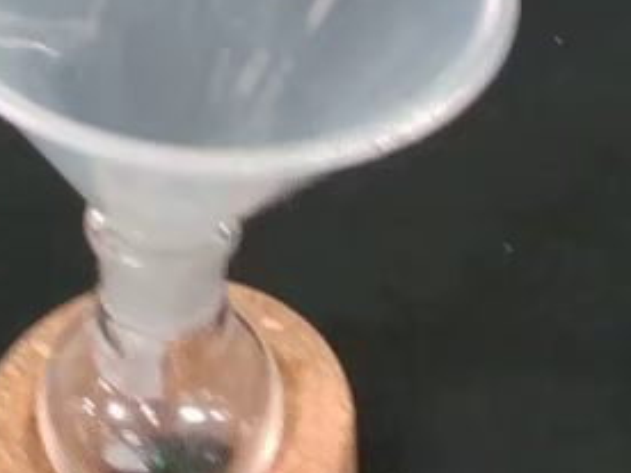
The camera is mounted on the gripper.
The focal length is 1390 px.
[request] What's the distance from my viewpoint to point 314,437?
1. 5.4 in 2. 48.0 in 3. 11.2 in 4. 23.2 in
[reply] 3.
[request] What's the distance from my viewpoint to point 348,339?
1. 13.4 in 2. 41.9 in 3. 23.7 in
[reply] 1.
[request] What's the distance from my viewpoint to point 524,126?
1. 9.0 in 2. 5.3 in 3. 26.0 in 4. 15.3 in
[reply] 4.
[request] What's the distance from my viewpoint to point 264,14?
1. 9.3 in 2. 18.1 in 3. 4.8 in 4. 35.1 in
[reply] 1.
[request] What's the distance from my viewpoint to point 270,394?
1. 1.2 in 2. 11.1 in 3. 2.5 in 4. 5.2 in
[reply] 2.
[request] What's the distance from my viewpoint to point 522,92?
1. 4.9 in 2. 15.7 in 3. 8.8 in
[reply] 2.
